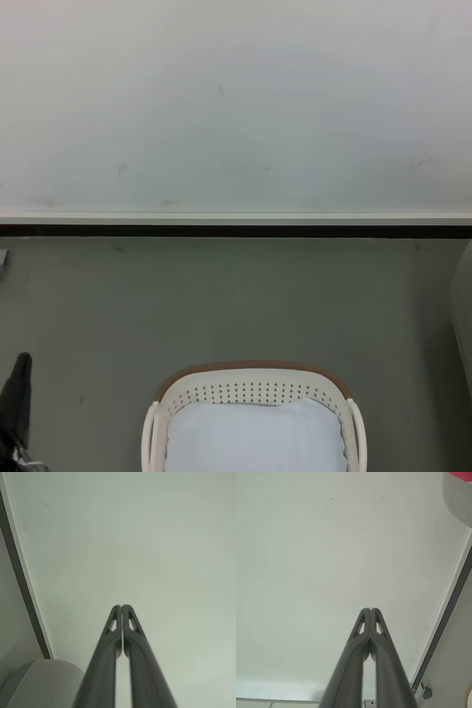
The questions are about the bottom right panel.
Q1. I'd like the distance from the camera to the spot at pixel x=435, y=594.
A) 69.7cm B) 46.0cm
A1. A)

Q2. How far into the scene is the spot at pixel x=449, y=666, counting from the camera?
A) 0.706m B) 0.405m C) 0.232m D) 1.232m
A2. A)

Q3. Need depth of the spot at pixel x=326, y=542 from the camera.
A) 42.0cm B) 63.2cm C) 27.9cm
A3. B)

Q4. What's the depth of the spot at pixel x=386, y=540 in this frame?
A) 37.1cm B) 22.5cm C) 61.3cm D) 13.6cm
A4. C)

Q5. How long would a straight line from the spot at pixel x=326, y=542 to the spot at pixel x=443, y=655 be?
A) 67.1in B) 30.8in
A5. B)

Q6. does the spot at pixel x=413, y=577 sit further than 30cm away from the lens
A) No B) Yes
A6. B)

